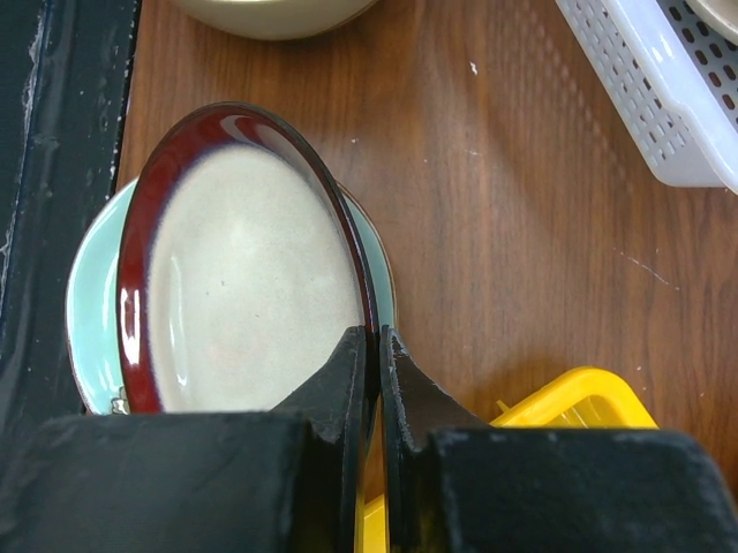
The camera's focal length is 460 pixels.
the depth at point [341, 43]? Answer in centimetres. 29.1 centimetres
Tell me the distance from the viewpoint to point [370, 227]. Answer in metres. 0.257 metres
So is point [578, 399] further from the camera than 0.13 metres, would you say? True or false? true
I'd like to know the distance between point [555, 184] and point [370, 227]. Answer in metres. 0.116 metres
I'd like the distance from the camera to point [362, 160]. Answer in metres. 0.284 metres
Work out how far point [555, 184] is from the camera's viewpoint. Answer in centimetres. 27.4 centimetres
